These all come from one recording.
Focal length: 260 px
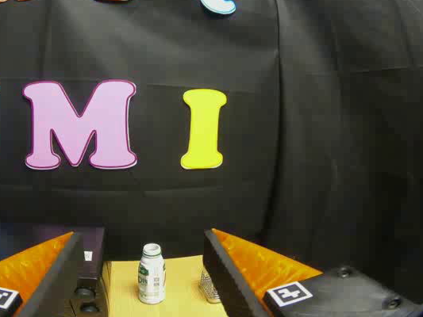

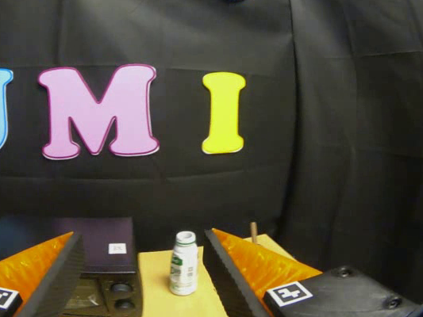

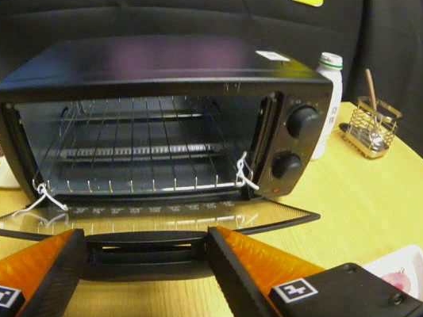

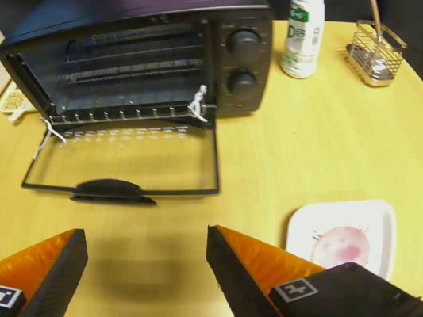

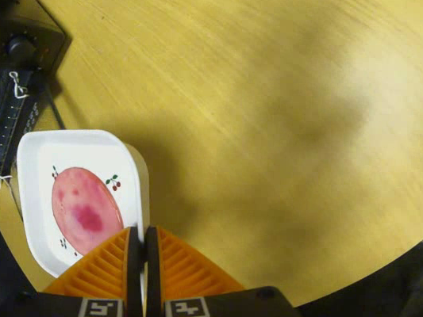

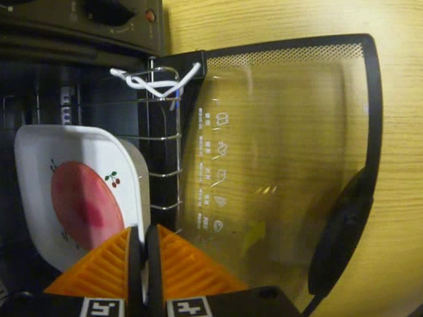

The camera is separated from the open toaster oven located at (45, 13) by 8.4 centimetres.
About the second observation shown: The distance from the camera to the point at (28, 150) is 60.3 centimetres.
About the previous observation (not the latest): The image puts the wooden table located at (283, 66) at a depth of 16.5 centimetres.
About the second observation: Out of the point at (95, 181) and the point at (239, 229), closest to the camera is the point at (95, 181).
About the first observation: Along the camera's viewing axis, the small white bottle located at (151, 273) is 47.5 centimetres out.
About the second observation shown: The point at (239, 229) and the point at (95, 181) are 56.1 centimetres apart.
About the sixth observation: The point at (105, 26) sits 12.3 centimetres from the camera.
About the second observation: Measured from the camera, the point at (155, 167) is 76.3 centimetres away.
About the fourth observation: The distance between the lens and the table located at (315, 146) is 35.1 centimetres.
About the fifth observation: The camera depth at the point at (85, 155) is 17.2 centimetres.
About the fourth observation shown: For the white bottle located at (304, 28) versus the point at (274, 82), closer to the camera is the white bottle located at (304, 28).
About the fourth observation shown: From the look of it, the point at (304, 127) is 37.2 centimetres from the camera.
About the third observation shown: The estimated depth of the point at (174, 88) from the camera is 19.4 centimetres.
